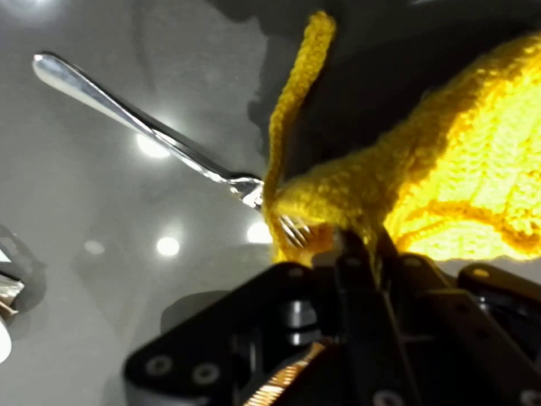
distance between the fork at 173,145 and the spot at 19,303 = 26.5 centimeters.
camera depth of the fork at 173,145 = 27.8 centimeters.
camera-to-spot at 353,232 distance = 15.2 centimeters.
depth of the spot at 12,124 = 28.4 centimeters.
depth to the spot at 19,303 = 41.6 centimeters.
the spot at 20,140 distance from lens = 29.1 centimeters.
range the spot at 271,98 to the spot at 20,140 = 17.8 centimeters.
